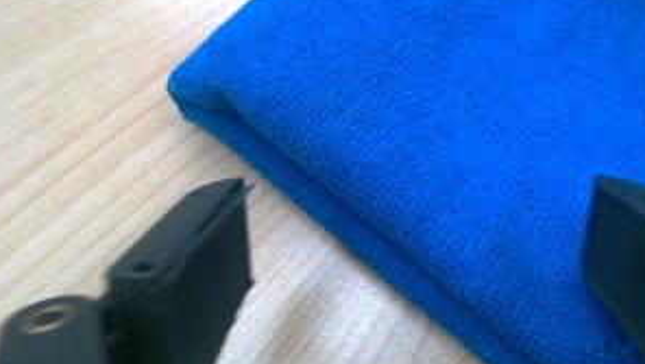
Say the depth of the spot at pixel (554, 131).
approx. 0.125 metres

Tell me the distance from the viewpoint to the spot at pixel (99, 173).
approx. 0.157 metres

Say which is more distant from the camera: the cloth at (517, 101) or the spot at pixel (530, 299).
the cloth at (517, 101)

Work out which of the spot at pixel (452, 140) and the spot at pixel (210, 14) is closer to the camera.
the spot at pixel (452, 140)

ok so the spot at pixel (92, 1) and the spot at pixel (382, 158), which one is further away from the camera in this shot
the spot at pixel (92, 1)

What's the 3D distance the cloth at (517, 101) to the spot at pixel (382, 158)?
approx. 0.046 metres

